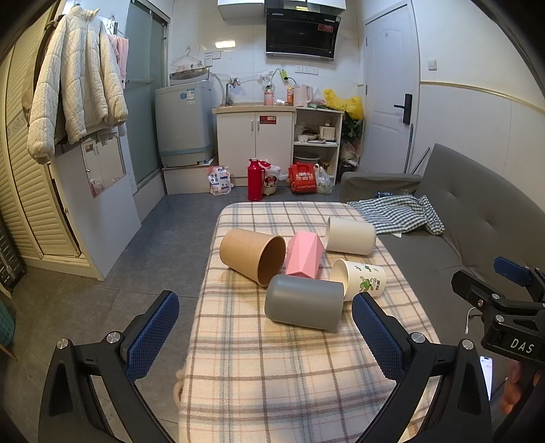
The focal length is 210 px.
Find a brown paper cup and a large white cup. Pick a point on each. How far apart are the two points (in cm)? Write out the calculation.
Brown paper cup: at (256, 254), depth: about 31.8 cm
Large white cup: at (358, 277), depth: about 28.9 cm
Difference across the image: about 15.8 cm
Depth difference = 31.8 - 28.9 = 2.9 cm
Distance = sqrt(difference across the image^2 + depth difference^2) = sqrt(15.8^2 + 2.9^2) = 16.1 cm
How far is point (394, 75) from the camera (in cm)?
112.6
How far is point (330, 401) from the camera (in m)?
0.188
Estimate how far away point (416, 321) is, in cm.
26.9
